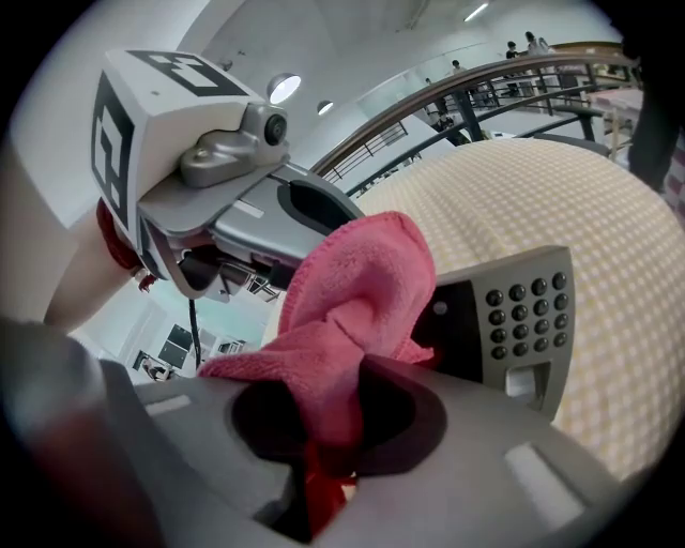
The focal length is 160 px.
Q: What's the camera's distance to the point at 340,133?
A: Close to 517.1 centimetres.
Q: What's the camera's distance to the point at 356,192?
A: Close to 93.3 centimetres.
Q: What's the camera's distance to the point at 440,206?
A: Close to 33.4 centimetres.
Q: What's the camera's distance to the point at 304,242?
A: Close to 8.3 centimetres.
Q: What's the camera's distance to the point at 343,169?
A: Close to 620.3 centimetres.
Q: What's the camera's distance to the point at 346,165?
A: Close to 611.5 centimetres.
